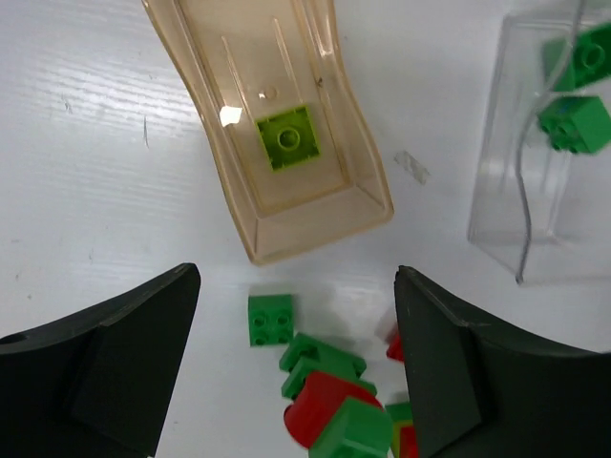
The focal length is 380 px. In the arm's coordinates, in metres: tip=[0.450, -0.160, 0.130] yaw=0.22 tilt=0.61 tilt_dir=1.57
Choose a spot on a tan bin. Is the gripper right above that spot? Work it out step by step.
Tan bin: pixel (260, 66)
Spot straight below the gripper: (272, 209)
Gap right in the picture ≈ -0.006 m
Gap up in the picture ≈ 0.091 m
Picture right, in the arm's axes = (cos(yaw), sin(yaw)) = (cos(0.22), sin(0.22)) = (0.976, 0.218)
Picture up, in the arm's axes = (-sin(yaw), cos(yaw)) = (-0.218, 0.976)
Move = gap right × picture right + gap up × picture up = -0.006 × (0.976, 0.218) + 0.091 × (-0.218, 0.976) = (-0.026, 0.088) m
Goal = tip + move = (0.450, -0.160) + (-0.026, 0.088) = (0.424, -0.072) m
Distance to move = √((-0.026)² + 0.088²) = 0.092 m
Lined up (within 0.02 m)? 0.092 ≥ 0.02, so no
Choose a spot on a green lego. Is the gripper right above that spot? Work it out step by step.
Green lego: pixel (287, 133)
Spot straight below the gripper: (272, 209)
Gap right in the picture ≈ 0.008 m
Gap up in the picture ≈ 0.051 m
Picture right, in the arm's axes = (cos(yaw), sin(yaw)) = (cos(0.22), sin(0.22)) = (0.976, 0.218)
Picture up, in the arm's axes = (-sin(yaw), cos(yaw)) = (-0.218, 0.976)
Move = gap right × picture right + gap up × picture up = 0.008 × (0.976, 0.218) + 0.051 × (-0.218, 0.976) = (-0.003, 0.052) m
Goal = tip + move = (0.450, -0.160) + (-0.003, 0.052) = (0.447, -0.108) m
Distance to move = √((-0.003)² + 0.052²) = 0.052 m
Lined up (within 0.02 m)? 0.052 ≥ 0.02, so no
